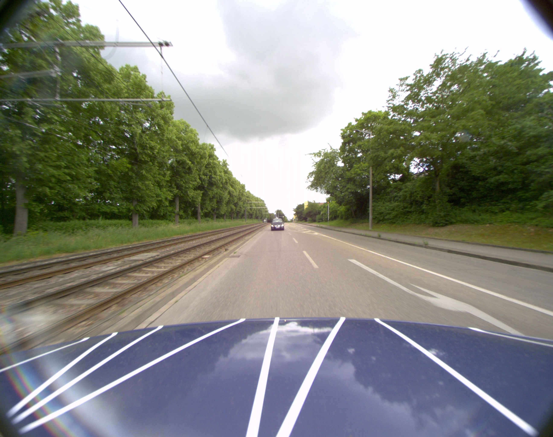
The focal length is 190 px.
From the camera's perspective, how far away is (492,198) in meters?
12.5

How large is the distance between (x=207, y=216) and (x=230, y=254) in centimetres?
3694

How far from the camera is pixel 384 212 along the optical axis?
2196 cm

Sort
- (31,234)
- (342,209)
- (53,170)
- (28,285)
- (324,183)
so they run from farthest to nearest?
1. (342,209)
2. (324,183)
3. (53,170)
4. (31,234)
5. (28,285)

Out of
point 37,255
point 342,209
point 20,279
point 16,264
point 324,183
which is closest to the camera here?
point 20,279

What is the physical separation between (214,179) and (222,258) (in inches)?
1060

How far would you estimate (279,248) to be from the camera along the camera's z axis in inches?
422

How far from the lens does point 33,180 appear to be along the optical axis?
9.86 meters

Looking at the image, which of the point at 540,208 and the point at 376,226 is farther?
the point at 376,226

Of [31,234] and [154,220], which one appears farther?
[154,220]

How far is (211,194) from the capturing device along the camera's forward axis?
110 ft

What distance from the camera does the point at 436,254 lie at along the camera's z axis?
8.72 meters

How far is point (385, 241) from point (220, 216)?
43.8 m

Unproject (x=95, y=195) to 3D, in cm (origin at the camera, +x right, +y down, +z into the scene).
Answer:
(-1452, -203, 1544)

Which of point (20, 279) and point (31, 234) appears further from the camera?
point (31, 234)

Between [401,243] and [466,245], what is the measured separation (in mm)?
2925

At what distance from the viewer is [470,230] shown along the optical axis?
39.8 feet

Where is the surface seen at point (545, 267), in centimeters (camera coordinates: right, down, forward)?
(830, 144, 602)

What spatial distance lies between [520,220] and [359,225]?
16707 millimetres

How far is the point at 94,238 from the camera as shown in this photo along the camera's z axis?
11.8 m

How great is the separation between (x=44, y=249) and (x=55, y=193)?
3.21 meters

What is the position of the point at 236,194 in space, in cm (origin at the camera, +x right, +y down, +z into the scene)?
(-1036, -643, 4850)

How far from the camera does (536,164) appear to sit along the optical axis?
1064 centimetres
